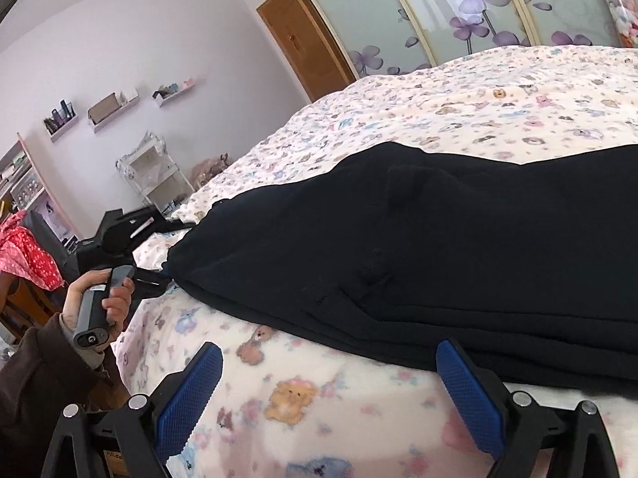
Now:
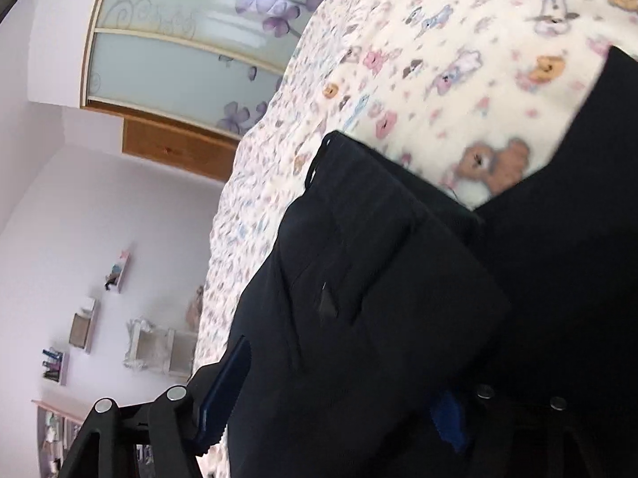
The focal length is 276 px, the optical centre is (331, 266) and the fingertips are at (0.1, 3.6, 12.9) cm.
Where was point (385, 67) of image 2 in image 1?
[549, 108]
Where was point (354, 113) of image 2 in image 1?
[513, 113]
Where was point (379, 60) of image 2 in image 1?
[547, 103]
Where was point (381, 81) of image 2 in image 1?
[543, 111]
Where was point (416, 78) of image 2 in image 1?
[565, 123]
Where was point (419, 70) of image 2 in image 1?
[569, 122]
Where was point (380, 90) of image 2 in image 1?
[541, 114]
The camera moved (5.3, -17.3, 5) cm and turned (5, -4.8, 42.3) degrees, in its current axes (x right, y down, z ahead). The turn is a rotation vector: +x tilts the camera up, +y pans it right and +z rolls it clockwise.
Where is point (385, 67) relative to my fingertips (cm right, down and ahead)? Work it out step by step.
Same point in image 1: (549, 108)
Lens distortion: too large to triangulate
Depth by eye ≈ 20.7 cm
Right of the camera ≈ 5.1 cm
Down from the camera ≈ -18.8 cm
From the fingertips = (right, down, depth) - fingertips = (5.1, -18.8, 20.7) - (0.1, 3.6, 12.9) = (5.0, -22.4, 7.8) cm
Between the fingers? no
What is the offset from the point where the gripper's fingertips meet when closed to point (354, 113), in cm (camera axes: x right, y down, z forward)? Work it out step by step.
Same point in image 1: (513, 113)
Lens distortion: too large to triangulate
Depth by eye ≈ 24.6 cm
Right of the camera ≈ 2.3 cm
Down from the camera ≈ -15.4 cm
From the fingertips = (right, down, depth) - fingertips = (2.3, -15.4, 24.6) - (0.1, 3.6, 12.9) = (2.2, -19.0, 11.7) cm
Between the fingers? no
